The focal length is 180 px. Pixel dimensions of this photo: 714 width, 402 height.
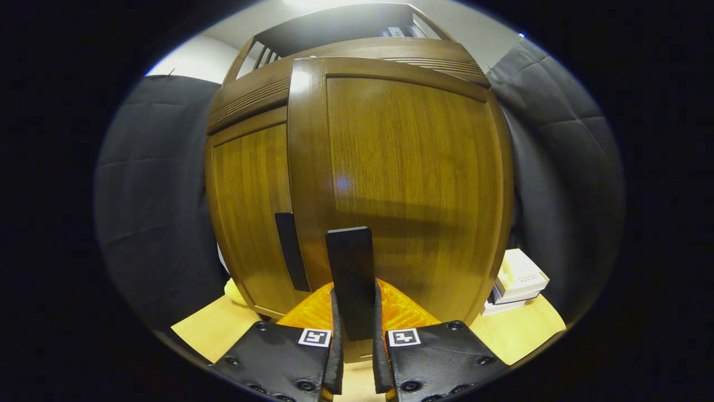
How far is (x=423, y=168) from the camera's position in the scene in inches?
6.27

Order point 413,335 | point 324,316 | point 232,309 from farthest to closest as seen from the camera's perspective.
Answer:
point 232,309 > point 324,316 > point 413,335

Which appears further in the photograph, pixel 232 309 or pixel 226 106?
pixel 232 309

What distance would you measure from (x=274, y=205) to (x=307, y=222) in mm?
137

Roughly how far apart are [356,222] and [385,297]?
0.09 m

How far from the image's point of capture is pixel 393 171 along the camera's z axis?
0.520ft

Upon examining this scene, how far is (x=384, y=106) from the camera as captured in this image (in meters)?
0.14

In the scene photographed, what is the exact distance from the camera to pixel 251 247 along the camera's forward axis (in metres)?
0.29

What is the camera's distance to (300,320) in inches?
2.98

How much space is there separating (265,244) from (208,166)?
0.23 metres

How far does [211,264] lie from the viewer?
0.59 metres

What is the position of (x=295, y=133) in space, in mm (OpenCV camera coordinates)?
(-56, -73, 141)

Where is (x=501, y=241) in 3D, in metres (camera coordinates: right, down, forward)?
(0.197, 0.057, 0.185)

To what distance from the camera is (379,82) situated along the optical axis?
13.5 centimetres

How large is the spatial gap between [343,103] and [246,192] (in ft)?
0.78

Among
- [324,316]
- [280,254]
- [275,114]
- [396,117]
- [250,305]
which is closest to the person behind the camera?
[324,316]

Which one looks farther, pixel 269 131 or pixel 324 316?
pixel 269 131

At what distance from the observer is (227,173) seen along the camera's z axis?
269 millimetres

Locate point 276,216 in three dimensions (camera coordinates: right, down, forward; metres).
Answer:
(-0.110, 0.018, 0.223)

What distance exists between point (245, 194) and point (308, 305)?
261 millimetres

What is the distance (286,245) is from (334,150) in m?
0.16

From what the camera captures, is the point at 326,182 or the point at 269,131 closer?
the point at 326,182

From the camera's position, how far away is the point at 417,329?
6.1 centimetres
